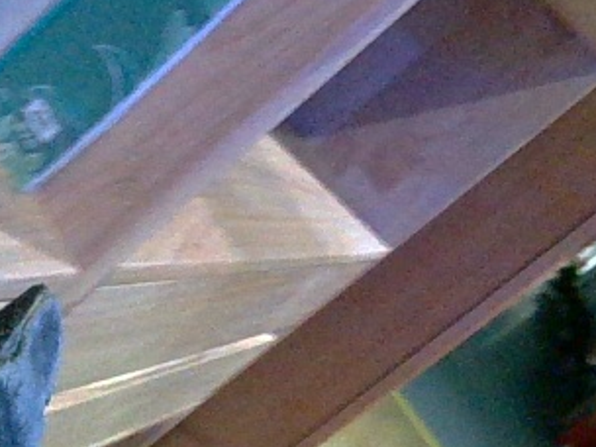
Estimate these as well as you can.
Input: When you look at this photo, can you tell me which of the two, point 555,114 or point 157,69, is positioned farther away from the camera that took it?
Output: Point 555,114.
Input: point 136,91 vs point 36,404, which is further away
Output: Point 136,91.
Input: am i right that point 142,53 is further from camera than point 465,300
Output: No.
